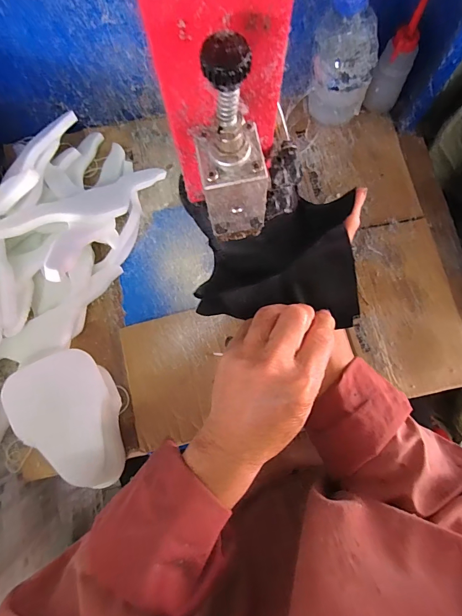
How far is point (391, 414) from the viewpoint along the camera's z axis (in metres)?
0.323

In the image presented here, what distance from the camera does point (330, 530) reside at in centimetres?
27.4

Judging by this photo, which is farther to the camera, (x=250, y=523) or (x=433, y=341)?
(x=433, y=341)

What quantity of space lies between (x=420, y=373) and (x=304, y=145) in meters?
0.372

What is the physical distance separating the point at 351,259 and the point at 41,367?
1.153ft

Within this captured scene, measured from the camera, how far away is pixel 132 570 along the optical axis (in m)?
0.256

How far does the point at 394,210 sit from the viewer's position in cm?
51.7

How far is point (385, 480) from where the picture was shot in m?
0.322

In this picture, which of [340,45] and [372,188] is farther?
[372,188]

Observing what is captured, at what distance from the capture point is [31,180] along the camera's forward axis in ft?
1.348

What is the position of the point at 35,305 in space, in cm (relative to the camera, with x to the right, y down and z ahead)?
(-25.5, -0.3, 47.2)

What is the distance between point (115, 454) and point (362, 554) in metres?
0.285

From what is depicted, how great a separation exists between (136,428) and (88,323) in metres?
0.152

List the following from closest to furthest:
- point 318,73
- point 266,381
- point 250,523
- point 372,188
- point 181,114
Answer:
point 181,114 < point 266,381 < point 250,523 < point 318,73 < point 372,188

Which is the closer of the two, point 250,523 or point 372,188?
point 250,523

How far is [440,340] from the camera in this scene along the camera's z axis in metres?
0.481

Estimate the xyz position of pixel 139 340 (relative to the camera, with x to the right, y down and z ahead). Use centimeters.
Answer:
(-11.9, 4.2, 47.2)

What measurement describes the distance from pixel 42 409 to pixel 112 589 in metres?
0.207

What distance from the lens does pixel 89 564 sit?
10.60 inches

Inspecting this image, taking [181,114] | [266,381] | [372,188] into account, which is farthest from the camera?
[372,188]

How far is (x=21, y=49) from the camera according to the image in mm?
425

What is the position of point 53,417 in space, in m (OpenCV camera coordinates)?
(-0.194, 0.119, 0.400)

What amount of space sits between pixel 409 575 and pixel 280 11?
31.4 cm
